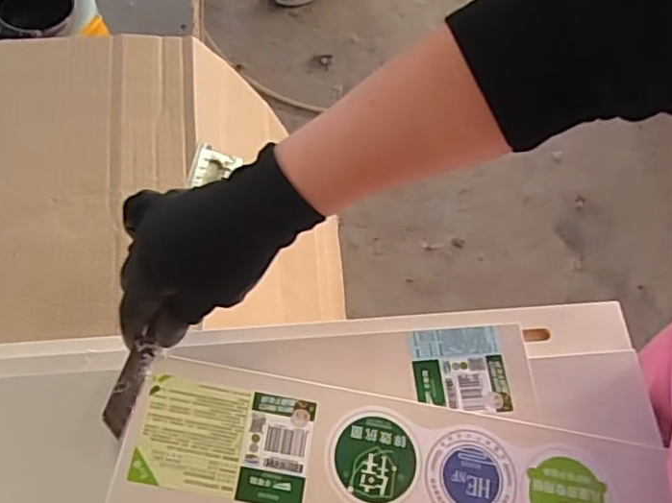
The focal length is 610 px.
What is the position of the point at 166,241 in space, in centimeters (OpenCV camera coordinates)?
(-10.2, -0.6, 36.5)

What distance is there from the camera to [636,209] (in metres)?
1.369

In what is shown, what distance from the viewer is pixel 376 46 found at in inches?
61.81

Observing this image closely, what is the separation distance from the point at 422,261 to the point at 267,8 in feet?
2.548

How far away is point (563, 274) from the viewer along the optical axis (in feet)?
4.480

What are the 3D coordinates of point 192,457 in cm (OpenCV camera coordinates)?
(-8.7, 12.5, 36.6)

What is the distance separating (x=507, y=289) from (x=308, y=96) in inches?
25.37

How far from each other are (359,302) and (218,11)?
0.856m

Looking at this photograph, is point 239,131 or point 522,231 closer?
point 239,131

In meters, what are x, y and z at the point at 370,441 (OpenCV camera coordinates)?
(0.021, 0.119, 0.386)

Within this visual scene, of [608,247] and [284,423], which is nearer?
[284,423]

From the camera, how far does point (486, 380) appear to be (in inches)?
17.23

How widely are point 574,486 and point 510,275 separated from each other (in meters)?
0.988

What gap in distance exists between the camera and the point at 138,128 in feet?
1.757

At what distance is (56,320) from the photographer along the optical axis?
46.2 cm

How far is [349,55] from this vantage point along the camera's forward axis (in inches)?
60.87

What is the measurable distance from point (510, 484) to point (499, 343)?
0.100 m

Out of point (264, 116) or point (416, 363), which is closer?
point (416, 363)

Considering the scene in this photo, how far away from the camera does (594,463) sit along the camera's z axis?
15.86 inches

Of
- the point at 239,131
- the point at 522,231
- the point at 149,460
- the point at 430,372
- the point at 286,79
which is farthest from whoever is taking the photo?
the point at 286,79

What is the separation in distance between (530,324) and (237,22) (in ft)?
4.286

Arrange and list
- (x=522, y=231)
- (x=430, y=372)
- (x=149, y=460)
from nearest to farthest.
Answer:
(x=149, y=460)
(x=430, y=372)
(x=522, y=231)

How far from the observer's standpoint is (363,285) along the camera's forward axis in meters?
1.291
